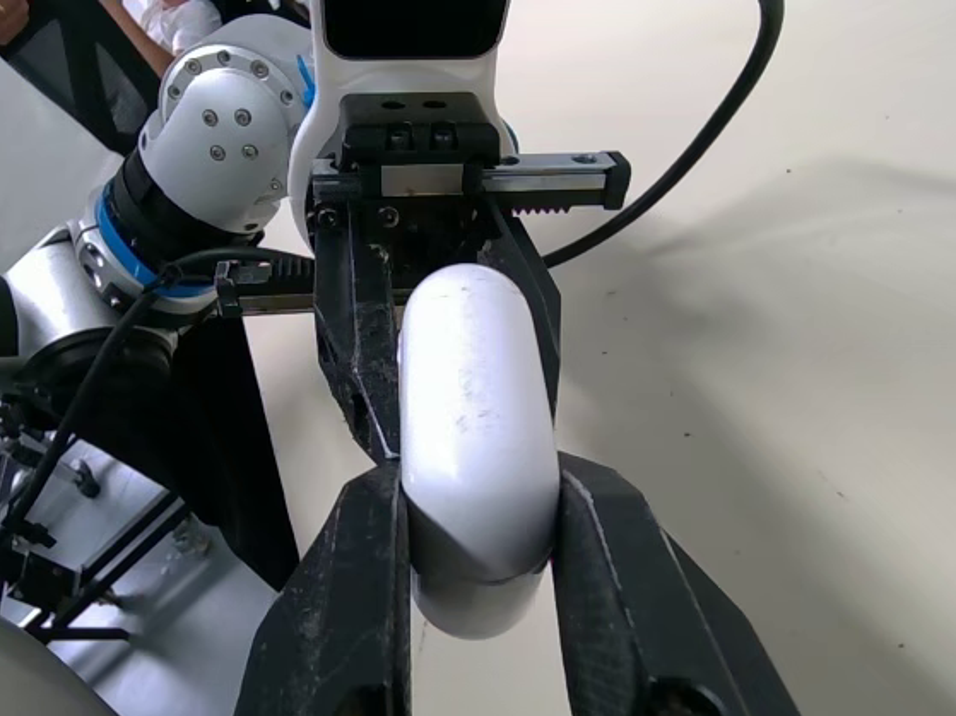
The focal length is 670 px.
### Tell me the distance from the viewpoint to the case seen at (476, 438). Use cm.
It's roughly 8.3 cm from the lens.

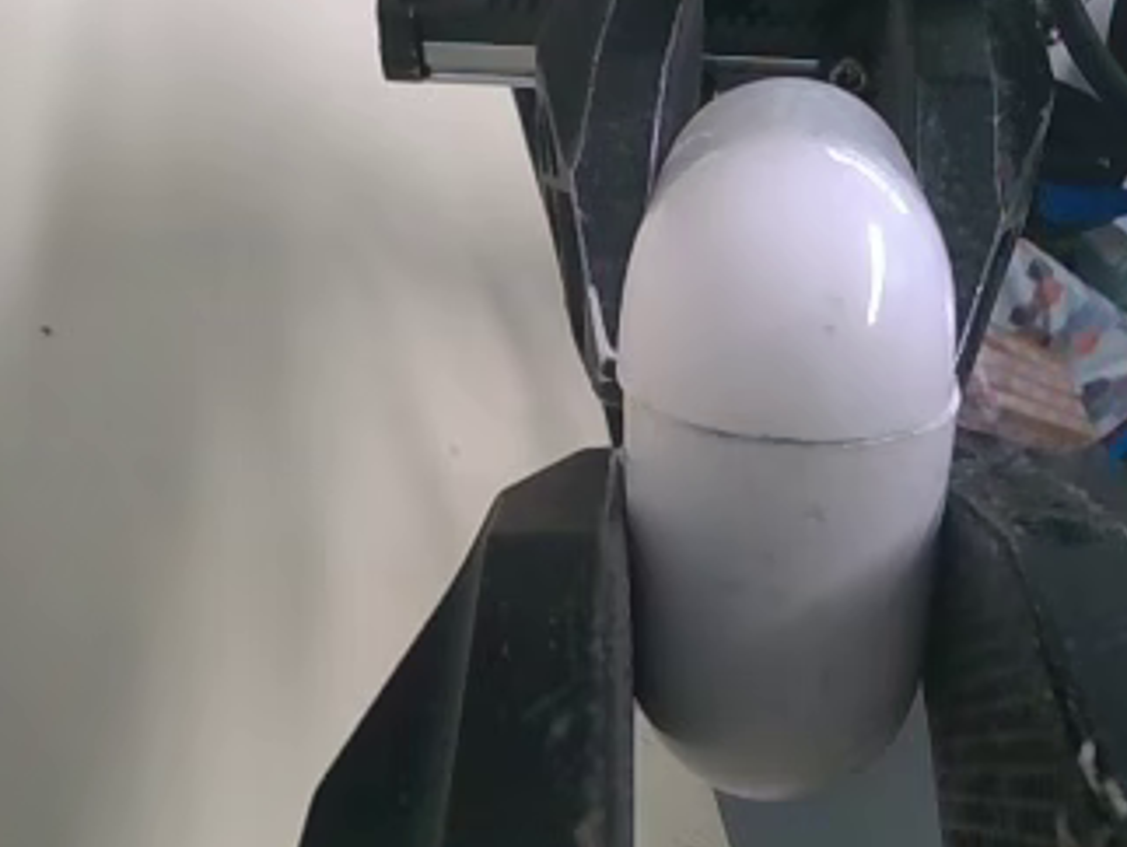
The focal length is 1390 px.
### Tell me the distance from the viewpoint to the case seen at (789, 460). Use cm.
It's roughly 8.1 cm from the lens.

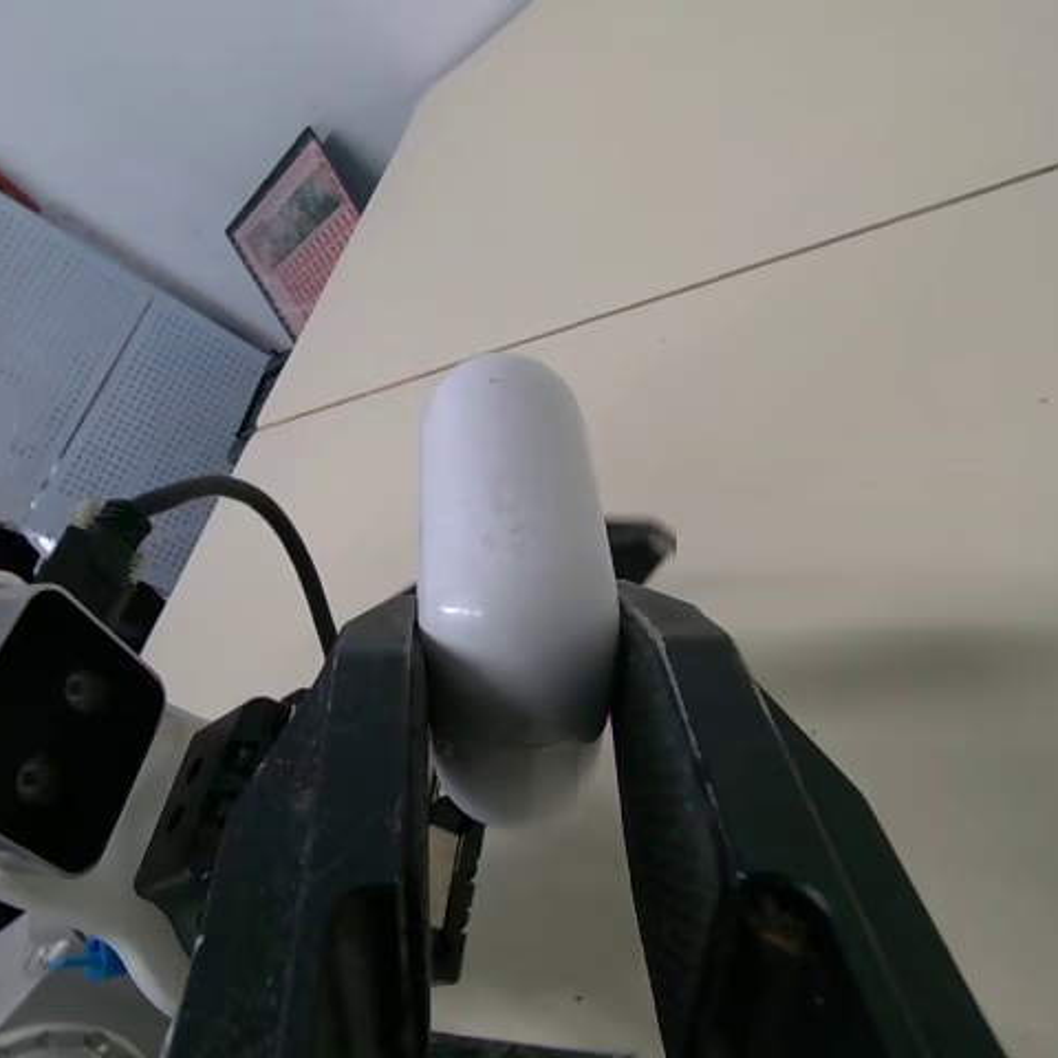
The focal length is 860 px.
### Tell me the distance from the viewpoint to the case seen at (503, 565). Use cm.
It's roughly 8.4 cm from the lens.

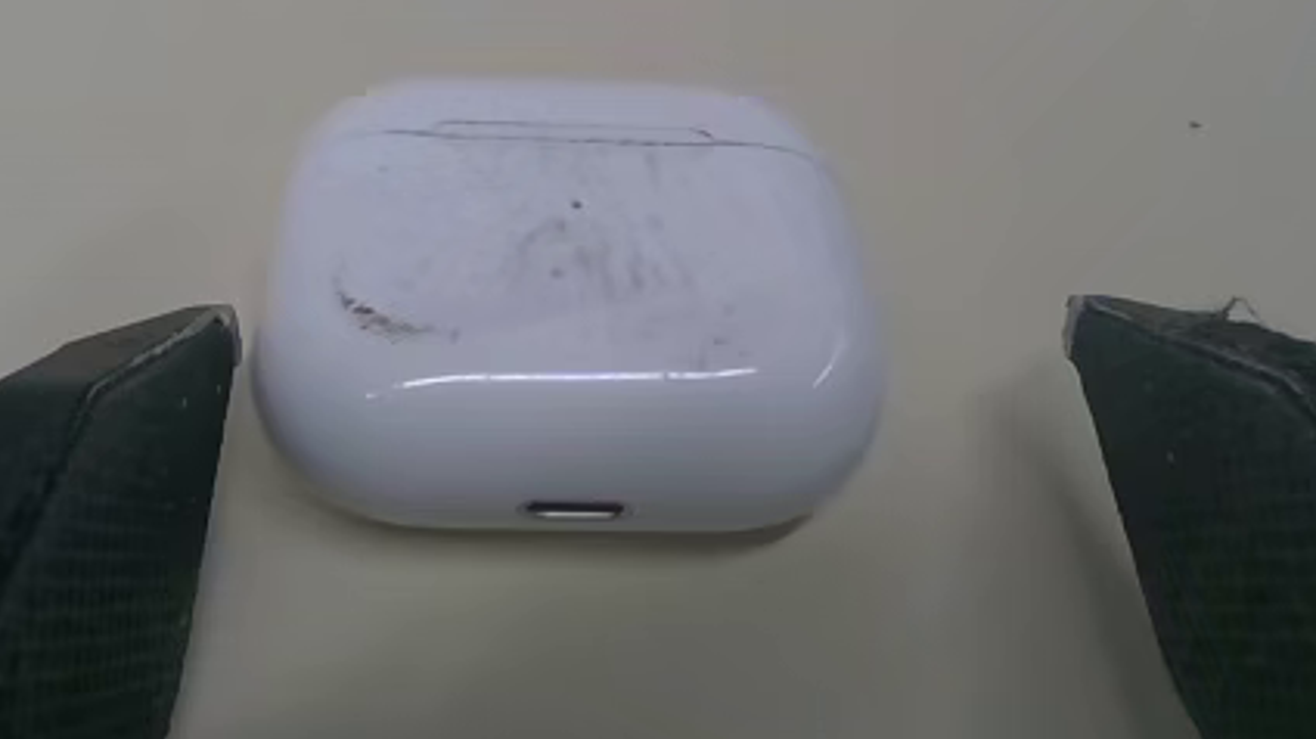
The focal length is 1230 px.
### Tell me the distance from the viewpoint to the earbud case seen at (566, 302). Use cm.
It's roughly 9.5 cm from the lens.

